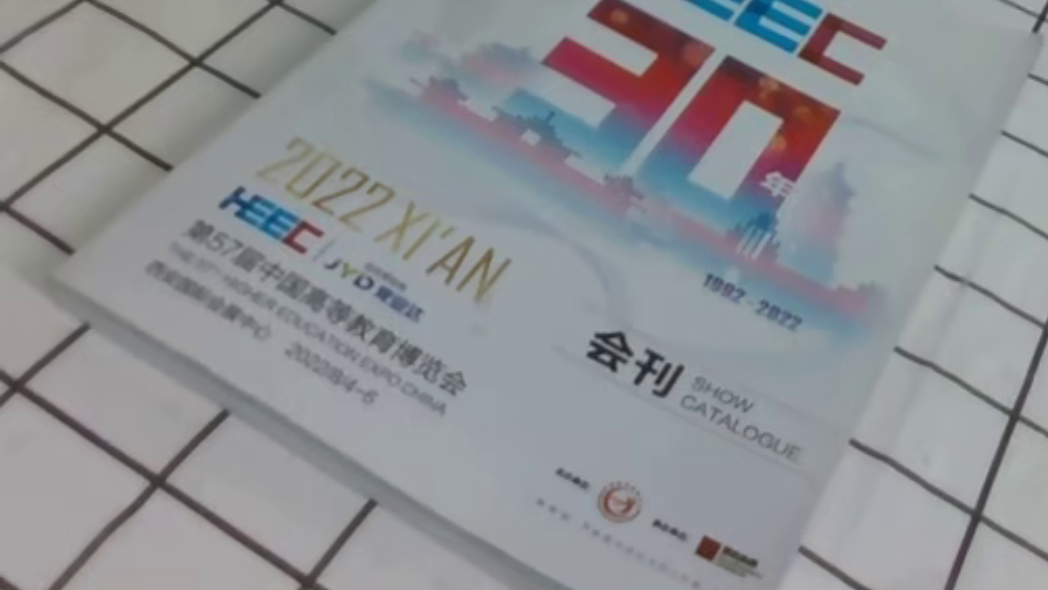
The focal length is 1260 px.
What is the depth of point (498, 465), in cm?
33.7
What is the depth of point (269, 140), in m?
0.39
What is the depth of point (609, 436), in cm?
34.9
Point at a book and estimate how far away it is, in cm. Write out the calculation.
Position in the image: (563, 201)
Edge pixels: (290, 72), (885, 363)
Size in the image = √((885 - 290)² + (363 - 72)²) = 662 px
True size ≈ 21.1 cm
Depth = focal length · true size / size in the image = 1260 · 21.1 / 662 = 40.2 cm
